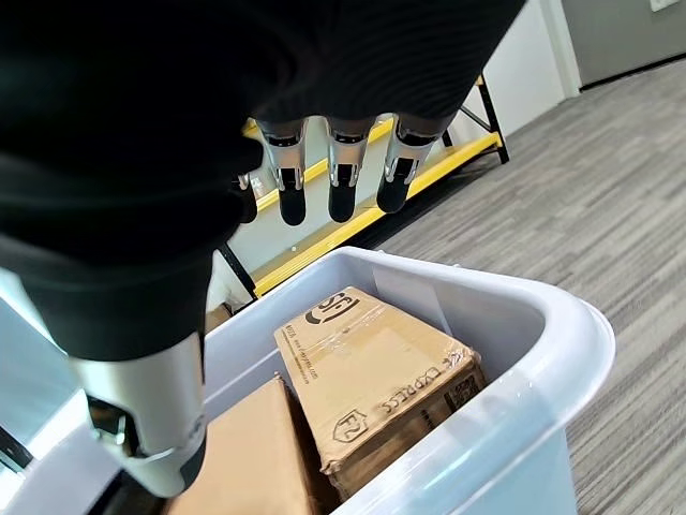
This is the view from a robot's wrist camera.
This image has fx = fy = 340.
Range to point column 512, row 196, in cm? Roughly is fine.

~134 centimeters

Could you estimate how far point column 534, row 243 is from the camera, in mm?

~1005 millimeters

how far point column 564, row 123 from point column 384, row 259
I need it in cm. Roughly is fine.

~202 centimeters

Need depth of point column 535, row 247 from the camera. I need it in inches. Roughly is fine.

~39 inches

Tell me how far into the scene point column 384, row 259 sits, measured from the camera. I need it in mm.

~312 millimeters

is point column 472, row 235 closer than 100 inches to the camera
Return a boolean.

true

